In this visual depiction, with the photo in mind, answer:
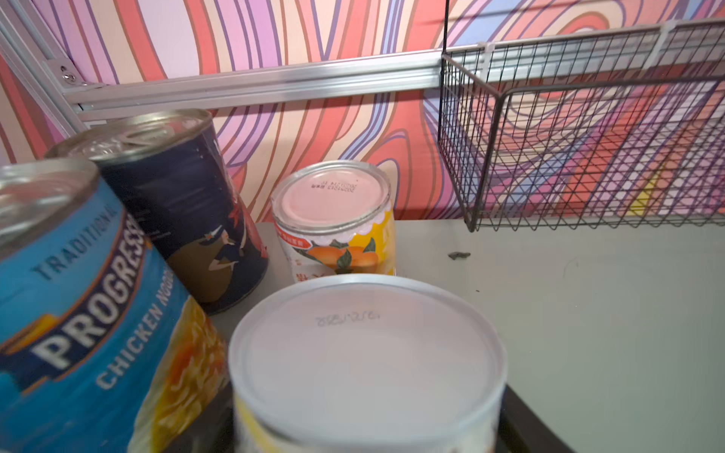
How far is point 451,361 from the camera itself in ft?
0.20

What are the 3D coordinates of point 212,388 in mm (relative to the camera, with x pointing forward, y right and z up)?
(120, -72, -74)

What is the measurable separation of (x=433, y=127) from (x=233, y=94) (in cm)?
24.4

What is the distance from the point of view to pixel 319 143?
35.0 cm

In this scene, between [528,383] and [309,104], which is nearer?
[528,383]

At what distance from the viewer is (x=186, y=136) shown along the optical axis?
0.13 m

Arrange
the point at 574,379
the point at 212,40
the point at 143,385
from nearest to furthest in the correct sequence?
the point at 143,385 → the point at 574,379 → the point at 212,40

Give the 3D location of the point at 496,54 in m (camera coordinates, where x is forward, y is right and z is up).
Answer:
(0.241, 0.125, 0.149)

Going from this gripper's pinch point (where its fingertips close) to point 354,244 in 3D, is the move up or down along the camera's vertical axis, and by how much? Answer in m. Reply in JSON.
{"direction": "up", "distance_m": 0.041}

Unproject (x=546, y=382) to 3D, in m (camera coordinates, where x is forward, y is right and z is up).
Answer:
(0.125, 0.089, -0.074)

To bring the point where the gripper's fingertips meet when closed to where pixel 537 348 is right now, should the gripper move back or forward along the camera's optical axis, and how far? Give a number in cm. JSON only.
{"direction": "forward", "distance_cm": 4.2}

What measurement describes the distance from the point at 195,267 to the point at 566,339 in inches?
8.44

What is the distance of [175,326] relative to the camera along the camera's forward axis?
0.10 metres

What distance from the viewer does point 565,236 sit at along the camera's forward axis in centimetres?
19.2

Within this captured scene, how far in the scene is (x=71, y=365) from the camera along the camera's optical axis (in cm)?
7.1

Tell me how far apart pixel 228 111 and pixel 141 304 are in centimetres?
30.9

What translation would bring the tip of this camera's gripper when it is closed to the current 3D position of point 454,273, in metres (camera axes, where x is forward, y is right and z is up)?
(0.087, 0.064, 0.016)

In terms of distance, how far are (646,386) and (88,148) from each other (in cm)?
28.6

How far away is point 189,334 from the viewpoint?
111mm

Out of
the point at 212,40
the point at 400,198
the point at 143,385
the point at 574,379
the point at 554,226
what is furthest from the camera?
the point at 400,198

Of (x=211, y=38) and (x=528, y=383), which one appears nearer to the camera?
(x=528, y=383)

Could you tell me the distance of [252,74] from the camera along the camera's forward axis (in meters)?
0.27

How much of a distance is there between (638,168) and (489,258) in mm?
336

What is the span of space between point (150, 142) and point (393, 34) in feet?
0.85

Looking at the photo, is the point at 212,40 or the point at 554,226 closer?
the point at 554,226

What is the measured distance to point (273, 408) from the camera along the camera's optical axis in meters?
0.05

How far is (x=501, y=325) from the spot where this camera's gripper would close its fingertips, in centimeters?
9.8
